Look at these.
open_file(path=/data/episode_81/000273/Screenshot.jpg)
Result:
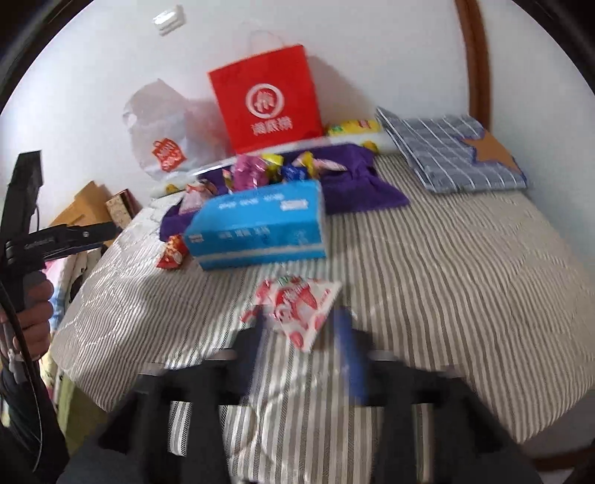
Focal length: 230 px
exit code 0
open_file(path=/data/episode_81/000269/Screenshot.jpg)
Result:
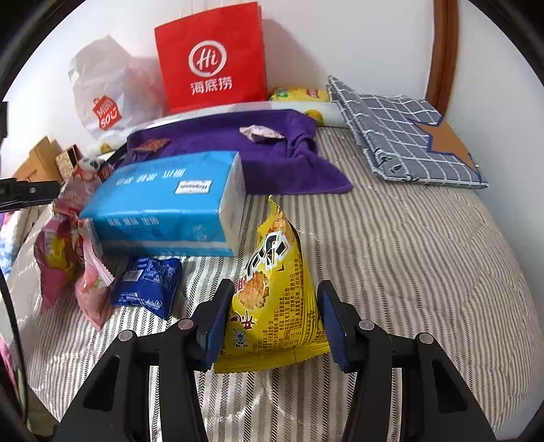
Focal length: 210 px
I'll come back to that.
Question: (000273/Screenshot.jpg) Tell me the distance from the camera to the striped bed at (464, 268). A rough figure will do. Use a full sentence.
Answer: In camera coordinates, the striped bed at (464, 268) has a depth of 19cm.

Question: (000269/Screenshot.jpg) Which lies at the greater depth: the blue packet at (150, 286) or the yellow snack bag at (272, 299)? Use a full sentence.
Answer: When the blue packet at (150, 286) and the yellow snack bag at (272, 299) are compared by camera distance, the farther is the blue packet.

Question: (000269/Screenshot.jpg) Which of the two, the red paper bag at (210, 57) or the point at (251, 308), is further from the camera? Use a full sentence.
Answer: Between the point at (251, 308) and the red paper bag at (210, 57), the one that lies farther from the camera is the red paper bag at (210, 57).

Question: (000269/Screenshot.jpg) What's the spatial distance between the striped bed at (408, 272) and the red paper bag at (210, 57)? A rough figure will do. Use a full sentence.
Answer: The actual distance between the striped bed at (408, 272) and the red paper bag at (210, 57) is close to 48cm.

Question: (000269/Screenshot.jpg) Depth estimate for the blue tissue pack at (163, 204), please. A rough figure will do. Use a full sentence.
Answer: The distance between the lens and the blue tissue pack at (163, 204) is 13cm.

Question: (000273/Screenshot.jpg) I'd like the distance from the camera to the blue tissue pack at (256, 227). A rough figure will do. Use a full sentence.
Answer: The blue tissue pack at (256, 227) is at a depth of 22cm.

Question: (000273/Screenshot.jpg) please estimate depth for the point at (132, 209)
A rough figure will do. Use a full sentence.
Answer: The depth of the point at (132, 209) is 77cm.

